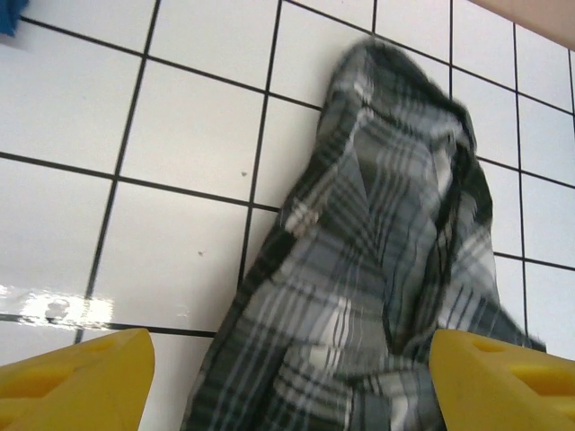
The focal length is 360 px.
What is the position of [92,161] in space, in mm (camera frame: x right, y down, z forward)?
(-135, -40, 247)

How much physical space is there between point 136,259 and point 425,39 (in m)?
0.365

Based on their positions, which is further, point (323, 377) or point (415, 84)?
point (415, 84)

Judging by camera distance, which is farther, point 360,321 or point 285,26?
point 285,26

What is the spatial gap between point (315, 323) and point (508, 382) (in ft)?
0.598

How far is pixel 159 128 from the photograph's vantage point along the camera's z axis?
0.877ft

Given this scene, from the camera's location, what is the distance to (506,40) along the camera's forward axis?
0.428 meters

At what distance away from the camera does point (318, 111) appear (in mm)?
319

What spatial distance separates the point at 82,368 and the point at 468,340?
0.273 ft

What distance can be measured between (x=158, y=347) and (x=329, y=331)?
117 mm

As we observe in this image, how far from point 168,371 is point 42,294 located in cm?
9.4

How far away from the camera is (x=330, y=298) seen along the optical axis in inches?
9.85

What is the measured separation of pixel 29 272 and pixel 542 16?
593 millimetres

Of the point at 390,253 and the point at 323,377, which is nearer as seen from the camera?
the point at 323,377

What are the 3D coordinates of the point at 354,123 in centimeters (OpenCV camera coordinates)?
(5.6, -7.6, 28.8)

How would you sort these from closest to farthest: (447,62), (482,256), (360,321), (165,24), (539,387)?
(539,387), (360,321), (165,24), (482,256), (447,62)

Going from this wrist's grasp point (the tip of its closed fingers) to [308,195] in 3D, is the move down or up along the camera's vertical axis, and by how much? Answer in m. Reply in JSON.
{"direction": "up", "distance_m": 0.051}

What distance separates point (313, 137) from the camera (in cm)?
31.2

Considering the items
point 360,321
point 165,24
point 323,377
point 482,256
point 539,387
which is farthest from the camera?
point 482,256

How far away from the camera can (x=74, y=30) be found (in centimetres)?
25.8

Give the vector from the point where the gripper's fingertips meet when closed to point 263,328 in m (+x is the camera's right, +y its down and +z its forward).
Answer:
(-0.016, 0.037, 0.135)

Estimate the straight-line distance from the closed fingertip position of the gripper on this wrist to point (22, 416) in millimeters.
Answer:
57

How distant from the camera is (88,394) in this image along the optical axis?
6.5cm

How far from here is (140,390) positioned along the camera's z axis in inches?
3.43

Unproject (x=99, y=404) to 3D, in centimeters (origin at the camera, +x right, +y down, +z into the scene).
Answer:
(-3.7, 3.7, 6.9)

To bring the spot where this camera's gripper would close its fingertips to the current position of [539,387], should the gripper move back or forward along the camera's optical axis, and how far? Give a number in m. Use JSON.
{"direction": "back", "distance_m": 0.023}

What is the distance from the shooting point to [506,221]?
1.231ft
